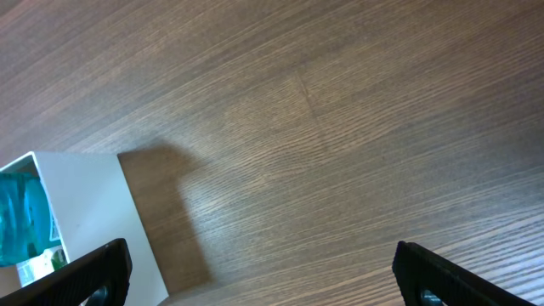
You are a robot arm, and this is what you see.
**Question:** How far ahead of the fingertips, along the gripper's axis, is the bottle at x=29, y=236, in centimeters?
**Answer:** I'd say 11 cm.

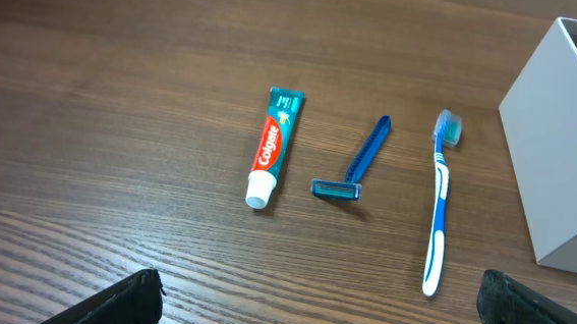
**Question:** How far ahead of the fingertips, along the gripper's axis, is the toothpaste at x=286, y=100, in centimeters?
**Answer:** I'd say 25 cm.

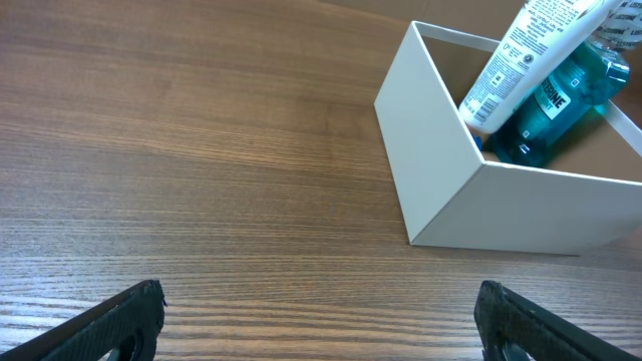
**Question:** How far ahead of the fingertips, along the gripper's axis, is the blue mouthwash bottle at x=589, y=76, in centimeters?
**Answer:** I'd say 22 cm.

